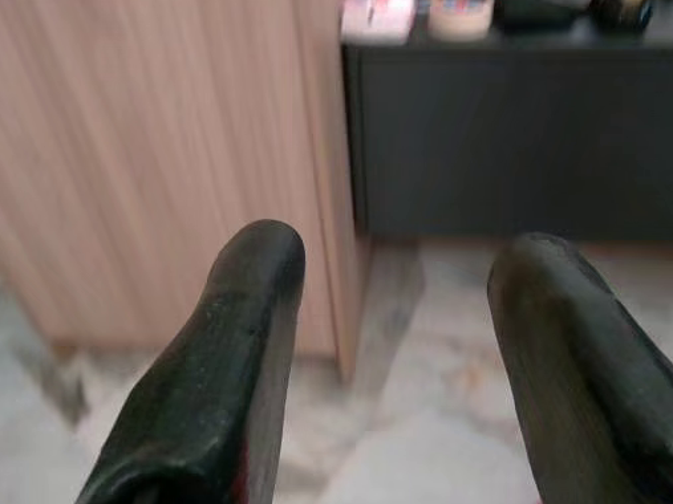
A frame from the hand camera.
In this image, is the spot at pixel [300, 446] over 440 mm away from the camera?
yes

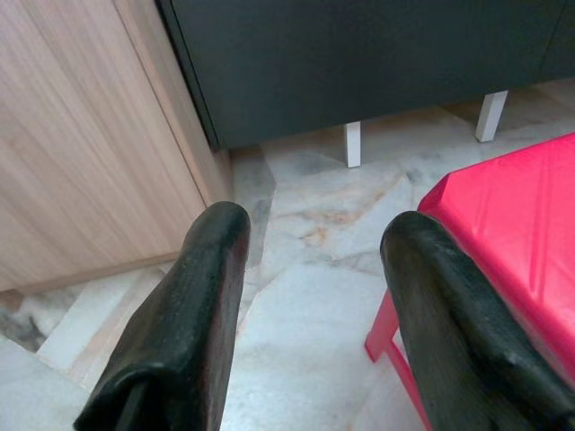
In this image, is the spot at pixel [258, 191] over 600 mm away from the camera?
yes

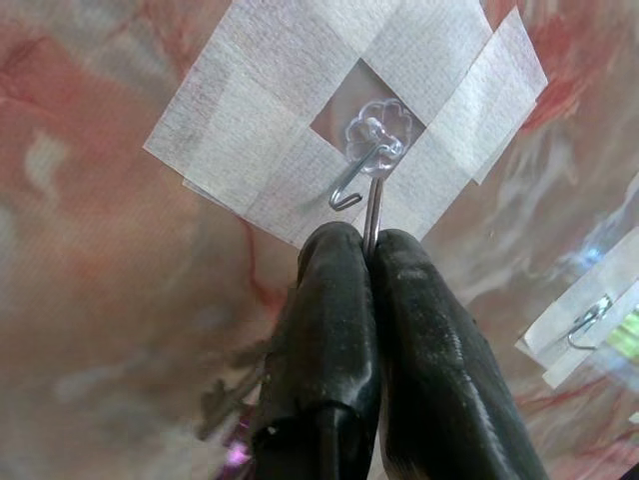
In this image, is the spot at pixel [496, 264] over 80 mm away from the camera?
yes

